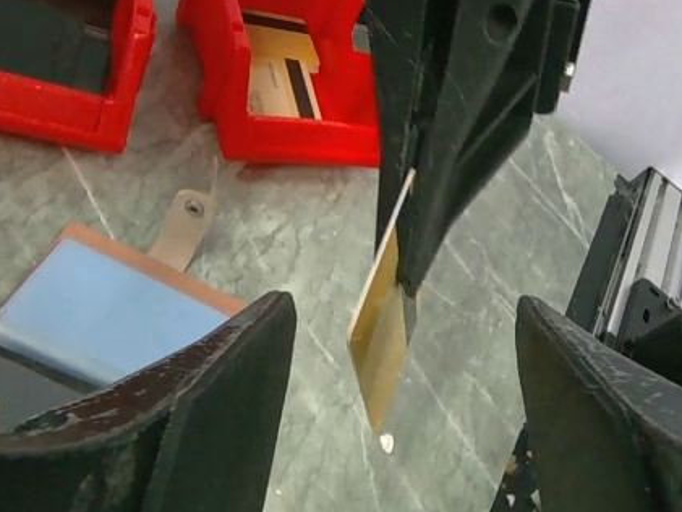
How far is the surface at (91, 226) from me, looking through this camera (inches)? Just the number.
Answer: 14.1
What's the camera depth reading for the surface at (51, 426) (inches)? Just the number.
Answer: 3.1
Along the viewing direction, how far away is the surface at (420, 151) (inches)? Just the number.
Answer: 6.9
